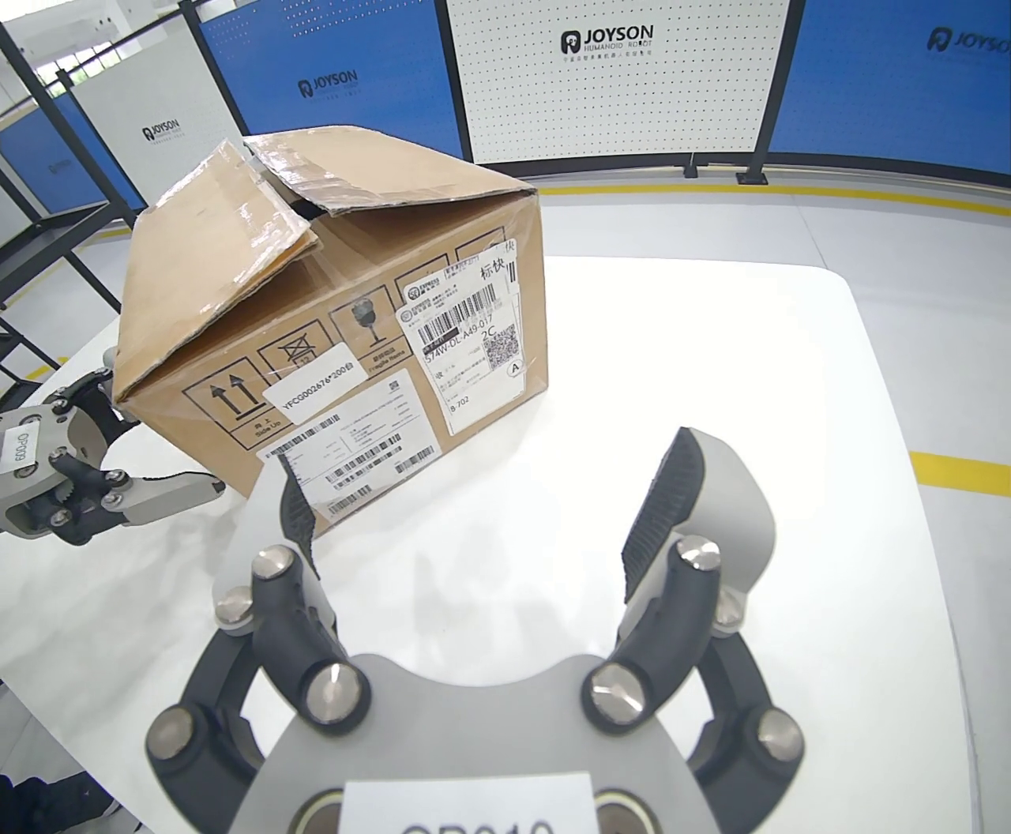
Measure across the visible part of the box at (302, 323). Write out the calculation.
True span ~ 27.9 cm
Opposite edges: (123, 301), (546, 354)
Span in pixels = sqrt((546 - 123)**2 + (354 - 301)**2) = 426 px
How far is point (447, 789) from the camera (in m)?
0.060
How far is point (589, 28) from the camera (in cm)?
154.2
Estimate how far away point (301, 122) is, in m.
2.167
